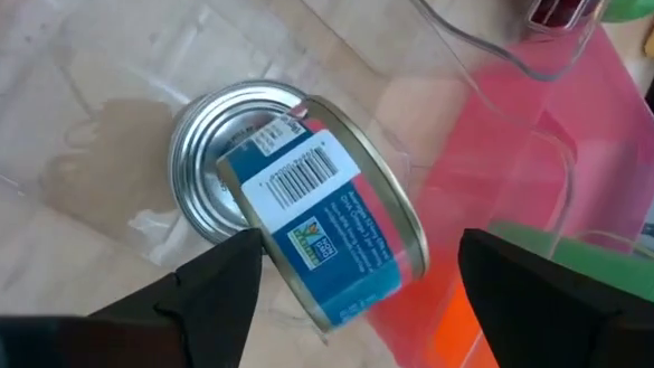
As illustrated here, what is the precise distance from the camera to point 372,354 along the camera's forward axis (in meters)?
0.265

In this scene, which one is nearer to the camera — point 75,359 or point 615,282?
point 75,359

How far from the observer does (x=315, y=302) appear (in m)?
0.110

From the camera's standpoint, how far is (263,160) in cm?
11.0

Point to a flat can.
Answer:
(227, 159)

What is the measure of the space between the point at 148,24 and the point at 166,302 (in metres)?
0.157

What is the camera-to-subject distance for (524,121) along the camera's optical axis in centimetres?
22.6

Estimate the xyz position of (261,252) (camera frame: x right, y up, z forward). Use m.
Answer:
(-0.019, -0.020, 0.105)

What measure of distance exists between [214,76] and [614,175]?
1.114 feet

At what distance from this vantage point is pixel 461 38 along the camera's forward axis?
26.8cm

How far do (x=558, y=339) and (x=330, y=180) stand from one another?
2.52 inches

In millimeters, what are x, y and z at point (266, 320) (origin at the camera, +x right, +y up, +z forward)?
(-37, -83, 222)

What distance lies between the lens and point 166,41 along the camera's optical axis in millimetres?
176

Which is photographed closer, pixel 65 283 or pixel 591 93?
pixel 65 283

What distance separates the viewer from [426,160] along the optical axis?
0.873 ft

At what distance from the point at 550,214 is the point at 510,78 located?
0.526 feet

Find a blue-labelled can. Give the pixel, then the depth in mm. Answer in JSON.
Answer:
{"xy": [324, 225], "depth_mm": 106}

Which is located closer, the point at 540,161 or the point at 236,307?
the point at 236,307

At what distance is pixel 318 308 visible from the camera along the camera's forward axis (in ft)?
0.362
